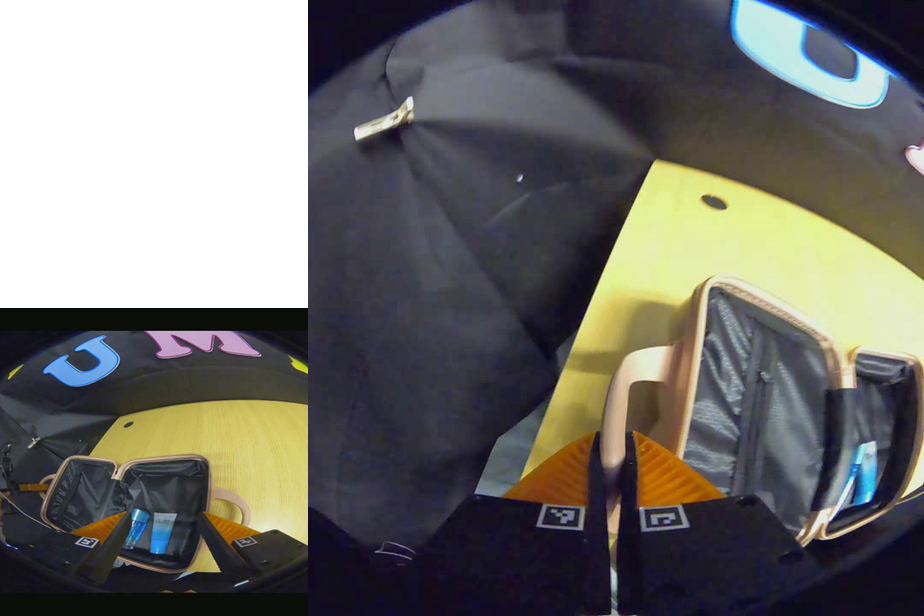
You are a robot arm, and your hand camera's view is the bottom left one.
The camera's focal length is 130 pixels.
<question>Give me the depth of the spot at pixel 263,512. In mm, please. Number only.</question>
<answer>173</answer>
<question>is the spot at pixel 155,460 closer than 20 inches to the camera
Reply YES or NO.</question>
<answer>YES.</answer>
